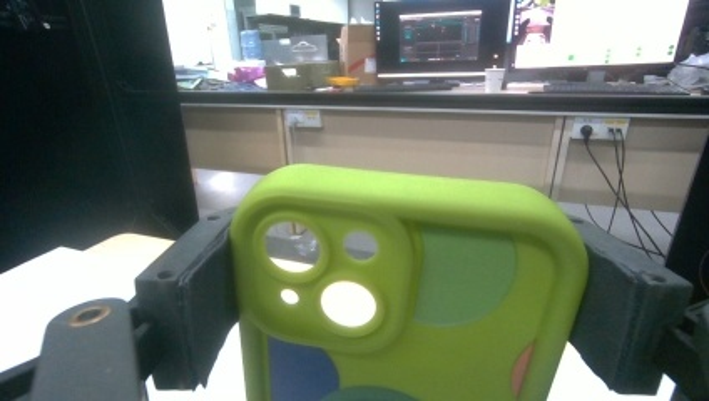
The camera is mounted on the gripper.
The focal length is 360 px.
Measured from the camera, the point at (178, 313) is 2.6 inches away.
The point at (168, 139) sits 53.1 inches from the camera.
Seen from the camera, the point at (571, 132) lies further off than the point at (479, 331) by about 48.8 inches.
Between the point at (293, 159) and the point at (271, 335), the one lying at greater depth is the point at (293, 159).
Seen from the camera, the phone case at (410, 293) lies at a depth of 3.1 inches.
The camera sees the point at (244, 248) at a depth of 3.3 inches.
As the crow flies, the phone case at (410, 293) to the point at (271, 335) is 1.4 inches.
